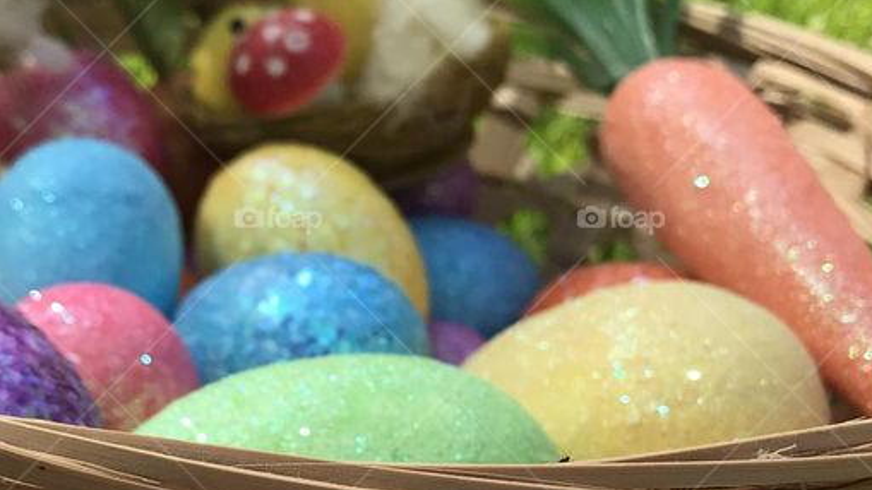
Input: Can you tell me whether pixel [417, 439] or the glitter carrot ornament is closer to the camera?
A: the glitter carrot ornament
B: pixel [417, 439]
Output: B
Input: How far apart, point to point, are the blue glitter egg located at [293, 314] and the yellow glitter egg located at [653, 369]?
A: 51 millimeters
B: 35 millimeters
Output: A
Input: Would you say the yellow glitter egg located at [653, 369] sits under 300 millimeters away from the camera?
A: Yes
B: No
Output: B
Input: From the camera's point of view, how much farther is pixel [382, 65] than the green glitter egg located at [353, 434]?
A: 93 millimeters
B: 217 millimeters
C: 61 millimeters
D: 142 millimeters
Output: A
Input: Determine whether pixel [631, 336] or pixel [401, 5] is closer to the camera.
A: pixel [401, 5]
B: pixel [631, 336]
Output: B
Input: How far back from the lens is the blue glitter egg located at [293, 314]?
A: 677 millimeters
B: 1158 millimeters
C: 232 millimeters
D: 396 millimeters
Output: D
